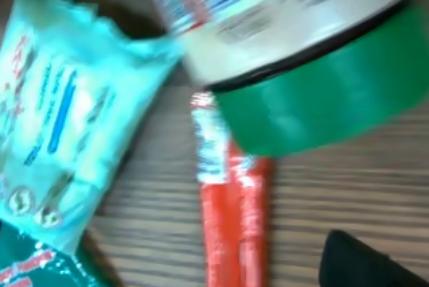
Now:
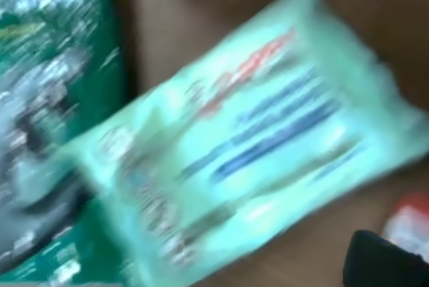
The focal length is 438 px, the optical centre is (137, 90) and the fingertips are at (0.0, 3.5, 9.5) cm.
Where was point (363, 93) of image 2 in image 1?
[97, 48]
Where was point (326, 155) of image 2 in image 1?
[94, 110]
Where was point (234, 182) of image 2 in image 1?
[61, 154]
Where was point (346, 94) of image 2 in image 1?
[77, 61]
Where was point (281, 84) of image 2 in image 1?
[40, 73]
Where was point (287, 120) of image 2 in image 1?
[59, 98]
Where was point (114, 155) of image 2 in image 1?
out of view
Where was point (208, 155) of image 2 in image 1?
[36, 143]
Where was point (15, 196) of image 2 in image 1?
out of view
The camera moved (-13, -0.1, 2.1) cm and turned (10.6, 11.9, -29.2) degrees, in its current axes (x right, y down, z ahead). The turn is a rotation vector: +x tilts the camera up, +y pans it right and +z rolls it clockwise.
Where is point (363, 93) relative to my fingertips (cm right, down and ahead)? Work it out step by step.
In image 1: (97, 48)
Lens distortion: small
Without the rotation = (97, 48) rotated by (-10.6, -11.9, 29.2) degrees = (13, 88)
Parallax in x = 13 − 363 = -350 px
Pixels from centre = 13 − 137 = -124 px
Depth = (focal length × move right − pixels from centre × move ahead) / parallax = (438 × (-13) − (-124) × 2.1) / (-350) = (-5694 − (-260.4)) / (-350) = -5433.6 / (-350) = 15.5 cm
Right of the camera = (x − centre x) × depth / focal length = (363 − 137) × 15.5 / 438 = 8.0 cm
Down from the camera = (y − centre y) × depth / focal length = (93 − 90) × 15.5 / 438 = 0.1 cm
Offset = (right, down, depth) − fingertips = (8.0, 0.1, 15.5) − (0.0, 3.5, 9.5) = (8.0, -3.4, 6.0) cm
If I closed now, would that point be between the fingertips? no
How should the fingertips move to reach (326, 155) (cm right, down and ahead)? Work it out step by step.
In image 1: (94, 110)
Lens distortion: small
Without the rotation = (94, 110) rotated by (-10.6, -11.9, 29.2) degrees = (-25, 143)
Parallax in x = -25 − 326 = -351 px
Pixels from centre = -25 − 137 = -162 px
Depth = (focal length × move right − pixels from centre × move ahead) / parallax = (438 × (-13) − (-162) × 2.1) / (-351) = (-5694 − (-340.2)) / (-351) = -5353.8 / (-351) = 15.3 cm
Right of the camera = (x − centre x) × depth / focal length = (326 − 137) × 15.3 / 438 = 6.6 cm
Down from the camera = (y − centre y) × depth / focal length = (155 − 90) × 15.3 / 438 = 2.3 cm
Offset = (right, down, depth) − fingertips = (6.6, 2.3, 15.3) − (0.0, 3.5, 9.5) = (6.6, -1.2, 5.8) cm
If I closed now, would that point be between the fingertips? no
